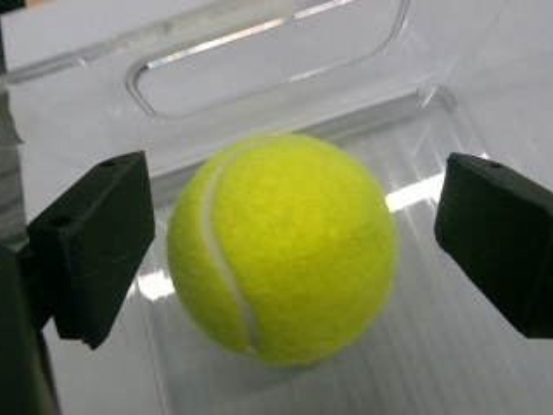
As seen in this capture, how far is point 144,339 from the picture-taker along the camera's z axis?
0.145 metres

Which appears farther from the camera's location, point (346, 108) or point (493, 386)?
point (346, 108)

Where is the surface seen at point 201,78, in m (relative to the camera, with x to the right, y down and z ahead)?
(-0.036, -0.061, 0.177)

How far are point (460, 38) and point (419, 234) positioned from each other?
94 millimetres

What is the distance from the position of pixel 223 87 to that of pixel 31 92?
10.0 cm

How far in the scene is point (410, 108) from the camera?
0.531 feet

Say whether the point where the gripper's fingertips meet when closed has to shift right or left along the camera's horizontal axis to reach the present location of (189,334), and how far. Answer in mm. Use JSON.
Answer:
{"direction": "left", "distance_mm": 37}

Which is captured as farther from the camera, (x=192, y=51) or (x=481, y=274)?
(x=192, y=51)

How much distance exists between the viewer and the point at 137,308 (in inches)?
5.87

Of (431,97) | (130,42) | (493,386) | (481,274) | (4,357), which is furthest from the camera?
(130,42)

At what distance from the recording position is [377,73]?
0.553 feet

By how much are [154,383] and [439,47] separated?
186 mm

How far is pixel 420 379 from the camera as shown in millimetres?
133

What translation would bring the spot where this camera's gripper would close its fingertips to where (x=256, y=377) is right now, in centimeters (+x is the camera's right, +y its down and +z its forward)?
(-1.1, 6.7, 3.0)

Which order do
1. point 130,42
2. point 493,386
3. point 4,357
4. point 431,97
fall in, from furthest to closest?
point 130,42, point 431,97, point 493,386, point 4,357

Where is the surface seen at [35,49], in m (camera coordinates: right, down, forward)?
(-0.128, -0.084, 0.195)

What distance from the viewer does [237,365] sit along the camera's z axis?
13.9cm

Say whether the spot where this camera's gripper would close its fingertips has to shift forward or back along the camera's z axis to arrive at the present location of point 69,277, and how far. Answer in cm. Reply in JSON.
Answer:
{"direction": "back", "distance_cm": 3.8}

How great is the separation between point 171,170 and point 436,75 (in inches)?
4.89

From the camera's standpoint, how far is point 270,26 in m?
0.181

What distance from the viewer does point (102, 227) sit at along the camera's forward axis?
77mm

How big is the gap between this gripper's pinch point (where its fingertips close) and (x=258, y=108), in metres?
0.075

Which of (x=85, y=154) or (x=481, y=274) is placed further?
(x=85, y=154)

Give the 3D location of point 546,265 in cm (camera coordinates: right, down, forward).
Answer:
(5.2, 1.1, 7.2)

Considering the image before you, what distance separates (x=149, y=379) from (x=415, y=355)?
0.326 feet

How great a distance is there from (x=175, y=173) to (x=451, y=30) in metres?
0.142

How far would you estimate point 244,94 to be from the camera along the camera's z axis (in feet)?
0.566
